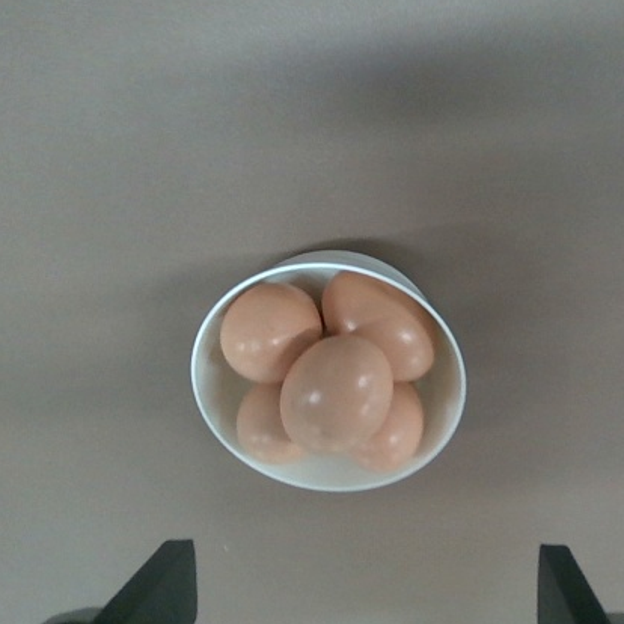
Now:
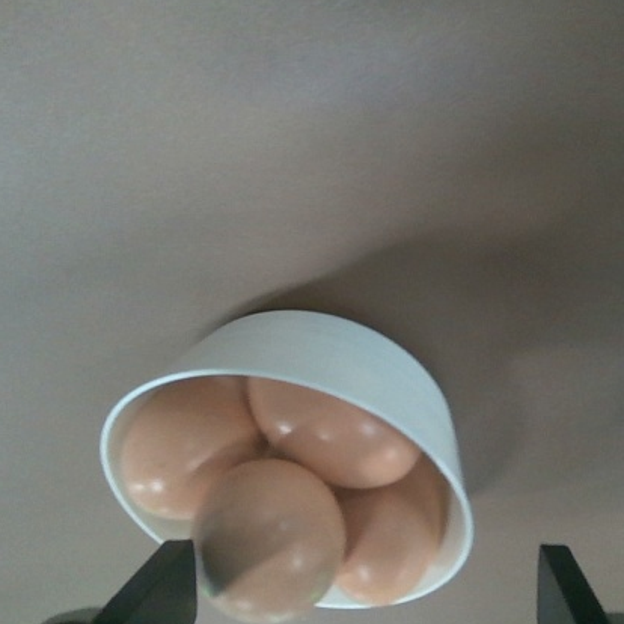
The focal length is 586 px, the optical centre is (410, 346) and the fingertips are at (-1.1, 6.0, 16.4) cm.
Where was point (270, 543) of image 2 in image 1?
[353, 386]
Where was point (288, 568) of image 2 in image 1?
[359, 410]
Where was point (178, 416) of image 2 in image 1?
[271, 303]
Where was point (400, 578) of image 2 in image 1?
[393, 457]
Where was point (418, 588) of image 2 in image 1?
[399, 470]
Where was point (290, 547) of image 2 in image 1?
[366, 394]
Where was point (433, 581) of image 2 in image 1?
[409, 466]
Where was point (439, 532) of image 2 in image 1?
[425, 427]
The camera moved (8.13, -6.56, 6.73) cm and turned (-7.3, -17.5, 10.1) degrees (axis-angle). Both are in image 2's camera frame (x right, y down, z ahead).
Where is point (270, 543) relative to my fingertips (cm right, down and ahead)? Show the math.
Match in image 1: (353, 386)
Lens distortion: small
Corrected for the turn = (353, 386) rotated by (7.3, 17.5, -10.1) degrees = (535, 305)
Disparity in x = 535 − 270 = 265 px
Pixels from centre = 535 − 410 = 125 px
Depth = (focal length × move right − pixels from centre × move ahead) / disparity = (586 × 8.13 − 125 × 6.73) / 265 = (4764.18 − 841.25) / 265 = 3922.93 / 265 = 14.8 cm
Right of the camera = (x − centre x) × depth / focal length = (270 − 410) × 14.8 / 586 = -3.5 cm
Down from the camera = (y − centre y) × depth / focal length = (543 − 346) × 14.8 / 586 = 5.0 cm
Offset = (right, down, depth) − fingertips = (-3.5, 5.0, 14.8) − (-1.1, 6.0, 16.4) = (-2.4, -1.0, -1.6) cm
Between the fingers? maybe
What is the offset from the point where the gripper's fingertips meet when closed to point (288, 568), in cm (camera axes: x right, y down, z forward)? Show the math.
Match in image 1: (359, 410)
Lens distortion: small
Corrected for the turn = (359, 410) rotated by (7.3, 17.5, -10.1) degrees = (545, 327)
Disparity in x = 545 − 288 = 257 px
Pixels from centre = 545 − 410 = 135 px
Depth = (focal length × move right − pixels from centre × move ahead) / disparity = (586 × 8.13 − 135 × 6.73) / 257 = (4764.18 − 908.55) / 257 = 3855.63 / 257 = 15.0 cm
Right of the camera = (x − centre x) × depth / focal length = (288 − 410) × 15.0 / 586 = -3.1 cm
Down from the camera = (y − centre y) × depth / focal length = (568 − 346) × 15.0 / 586 = 5.7 cm
Offset = (right, down, depth) − fingertips = (-3.1, 5.7, 15.0) − (-1.1, 6.0, 16.4) = (-2.0, -0.3, -1.4) cm
Between the fingers? maybe
